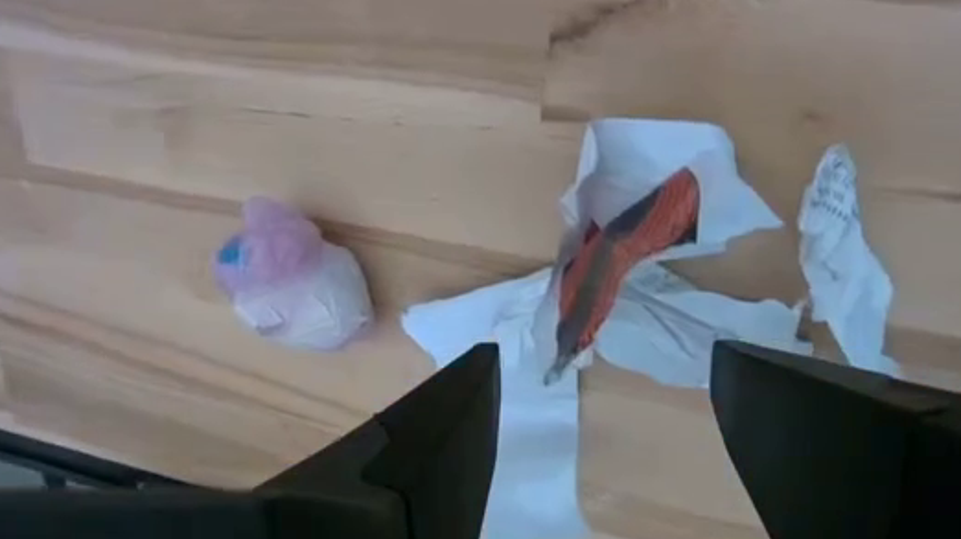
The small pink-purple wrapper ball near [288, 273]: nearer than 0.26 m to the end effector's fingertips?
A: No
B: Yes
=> B
